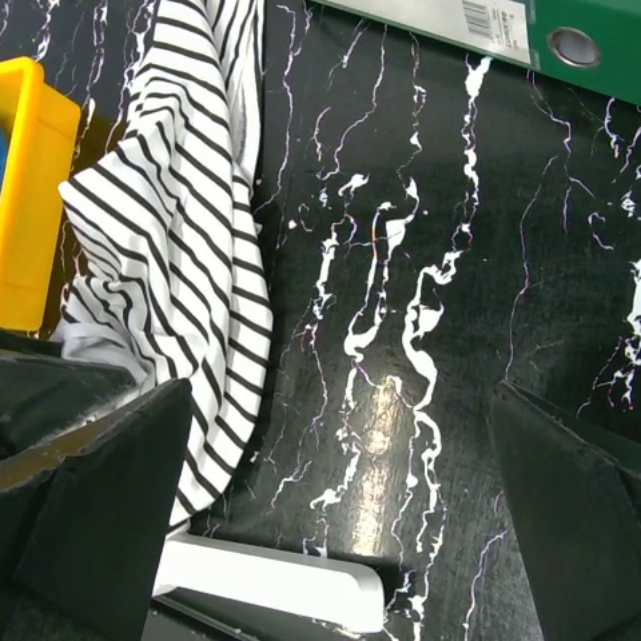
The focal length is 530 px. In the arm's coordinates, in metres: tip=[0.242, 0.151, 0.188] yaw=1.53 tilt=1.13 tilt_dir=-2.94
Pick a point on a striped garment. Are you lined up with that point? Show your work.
Striped garment: at (168, 303)
Where the gripper would land, going straight down: (477, 412)
Offset right in the picture: about -0.210 m
Offset up in the picture: about 0.083 m
Picture right, in the arm's axes = (cos(yaw), sin(yaw)) = (cos(1.53), sin(1.53)) = (0.041, 0.999)
Picture up, in the arm's axes = (-sin(yaw), cos(yaw)) = (-0.999, 0.041)
Move = offset right * picture right + offset up * picture up = -0.210 * (0.041, 0.999) + 0.083 * (-0.999, 0.041) = (-0.092, -0.206) m
New position = tip + move = (0.242, 0.151) + (-0.092, -0.206) = (0.150, -0.055) m
Distance to move = sqrt((-0.092)^2 + (-0.206)^2) = 0.226 m
Lined up (within 0.02 m)? 0.226 >= 0.02, so no
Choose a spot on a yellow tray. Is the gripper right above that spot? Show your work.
Yellow tray: at (38, 116)
Where the gripper would land, going straight down: (477, 412)
Offset right in the picture: about -0.347 m
Offset up in the picture: about 0.261 m
Picture right, in the arm's axes = (cos(yaw), sin(yaw)) = (cos(1.53), sin(1.53)) = (0.041, 0.999)
Picture up, in the arm's axes = (-sin(yaw), cos(yaw)) = (-0.999, 0.041)
Move = offset right * picture right + offset up * picture up = -0.347 * (0.041, 0.999) + 0.261 * (-0.999, 0.041) = (-0.275, -0.336) m
New position = tip + move = (0.242, 0.151) + (-0.275, -0.336) = (-0.033, -0.185) m
Distance to move = sqrt((-0.275)^2 + (-0.336)^2) = 0.434 m
Lined up (within 0.02 m)? 0.434 >= 0.02, so no
